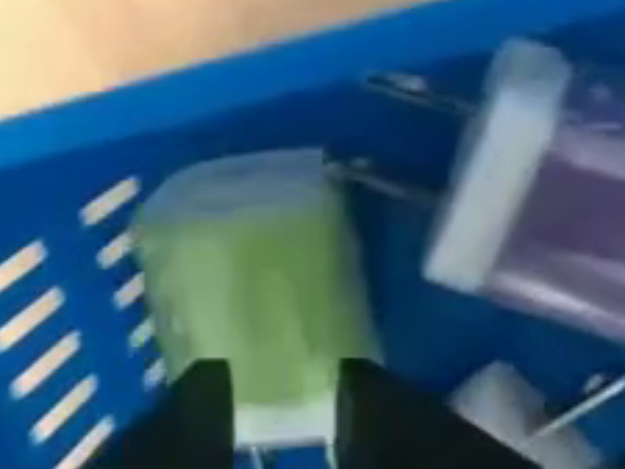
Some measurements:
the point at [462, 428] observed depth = 85 mm
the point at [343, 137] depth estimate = 132 mm
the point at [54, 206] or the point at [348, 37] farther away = the point at [54, 206]
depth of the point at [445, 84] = 128 mm
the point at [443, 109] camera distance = 129 mm
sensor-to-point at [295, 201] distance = 114 mm
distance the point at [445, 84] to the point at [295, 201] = 30 mm
